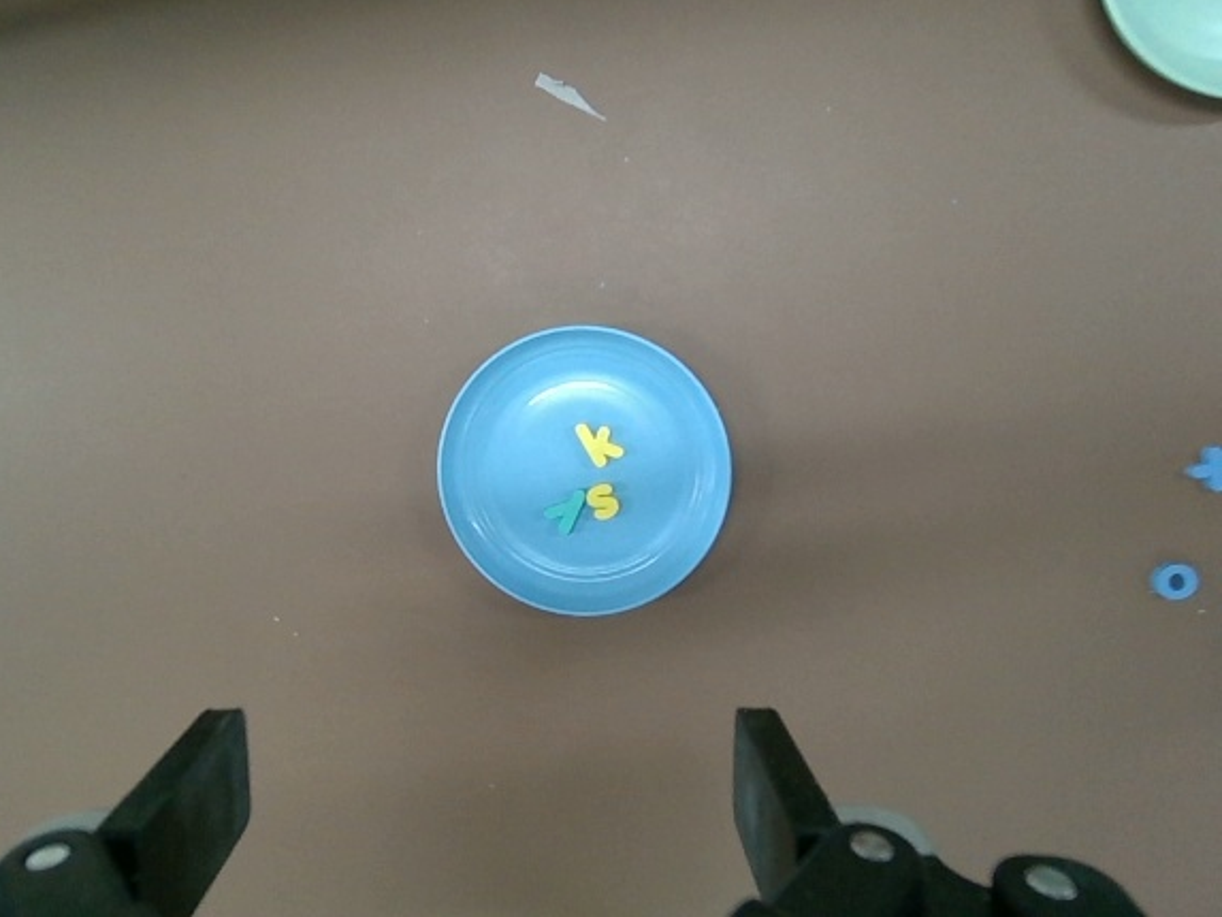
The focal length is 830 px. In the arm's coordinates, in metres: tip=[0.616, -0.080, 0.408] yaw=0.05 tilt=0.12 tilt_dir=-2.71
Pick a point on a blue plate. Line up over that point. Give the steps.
Blue plate: at (500, 448)
Spot straight below the gripper: (598, 425)
Offset right in the image ≈ -0.068 m
Offset up in the image ≈ -0.016 m
Image right, in the arm's axes = (cos(yaw), sin(yaw)) = (cos(0.05), sin(0.05)) = (0.999, 0.050)
Image up, in the arm's axes = (-sin(yaw), cos(yaw)) = (-0.050, 0.999)
Move = offset right * image right + offset up * image up = -0.068 * (0.999, 0.050) + (-0.016) * (-0.050, 0.999) = (-0.067, -0.019) m
New position = tip + move = (0.616, -0.080) + (-0.067, -0.019) = (0.549, -0.099) m
Distance to move = sqrt((-0.067)^2 + (-0.019)^2) = 0.070 m
Lined up before moving (within 0.02 m)? 0.070 >= 0.02, so no
